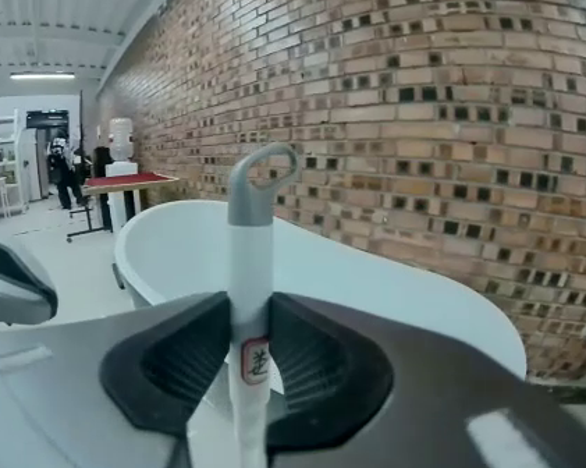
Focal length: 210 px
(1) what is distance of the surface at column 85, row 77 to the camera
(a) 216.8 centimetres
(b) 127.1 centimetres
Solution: (a) 216.8 centimetres
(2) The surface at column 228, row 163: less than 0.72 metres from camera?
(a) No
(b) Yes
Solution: (a) No
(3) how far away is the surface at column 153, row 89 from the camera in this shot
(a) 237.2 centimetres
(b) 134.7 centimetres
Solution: (b) 134.7 centimetres
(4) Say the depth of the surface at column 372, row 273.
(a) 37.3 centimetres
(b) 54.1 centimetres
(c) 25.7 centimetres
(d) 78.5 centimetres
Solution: (d) 78.5 centimetres
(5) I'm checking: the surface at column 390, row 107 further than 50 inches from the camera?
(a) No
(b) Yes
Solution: (a) No
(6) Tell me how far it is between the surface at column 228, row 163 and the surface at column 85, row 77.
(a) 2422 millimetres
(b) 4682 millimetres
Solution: (b) 4682 millimetres
